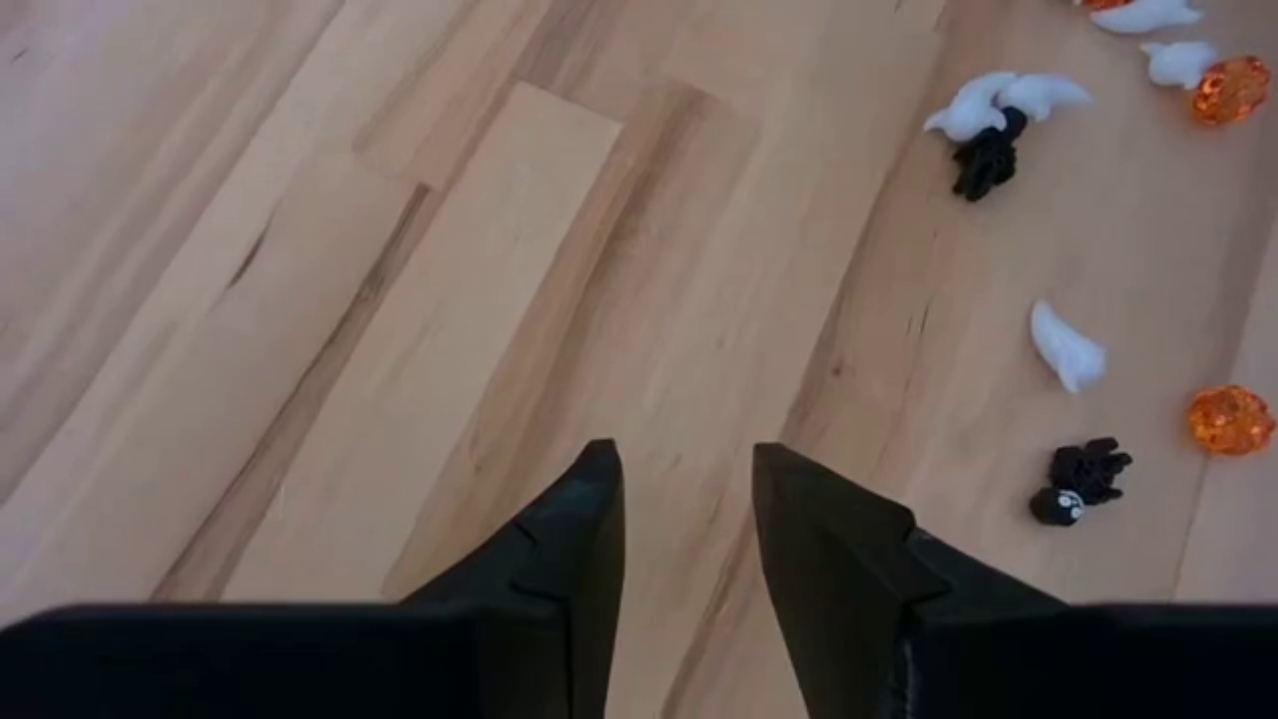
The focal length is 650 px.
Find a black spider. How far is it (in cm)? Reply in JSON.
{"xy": [987, 152], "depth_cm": 22.7}
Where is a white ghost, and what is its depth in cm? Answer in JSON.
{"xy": [969, 116], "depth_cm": 23.0}
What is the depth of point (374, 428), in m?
0.207
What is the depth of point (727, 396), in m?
0.215
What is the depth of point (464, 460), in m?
0.206
